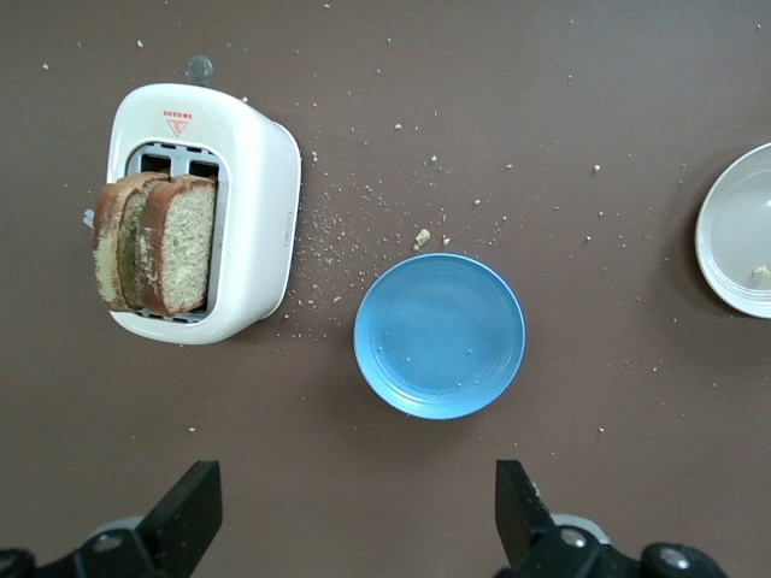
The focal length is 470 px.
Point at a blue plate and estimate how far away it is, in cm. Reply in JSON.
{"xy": [440, 322], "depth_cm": 55.6}
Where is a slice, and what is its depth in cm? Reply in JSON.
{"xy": [177, 216], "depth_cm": 34.2}
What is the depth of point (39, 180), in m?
0.553
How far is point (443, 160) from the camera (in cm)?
53.3
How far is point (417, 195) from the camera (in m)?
0.540
